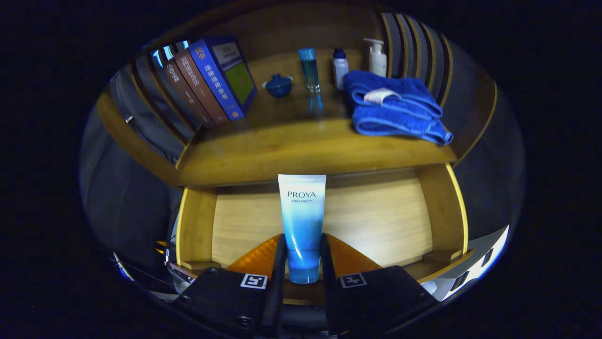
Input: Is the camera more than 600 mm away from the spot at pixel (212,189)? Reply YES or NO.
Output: NO
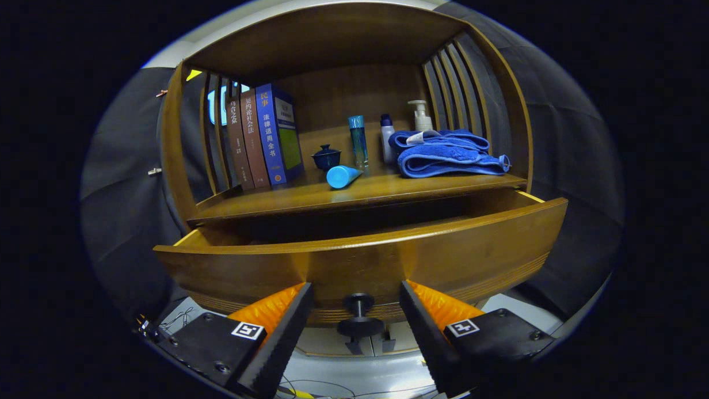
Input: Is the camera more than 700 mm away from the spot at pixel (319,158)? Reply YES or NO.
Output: NO
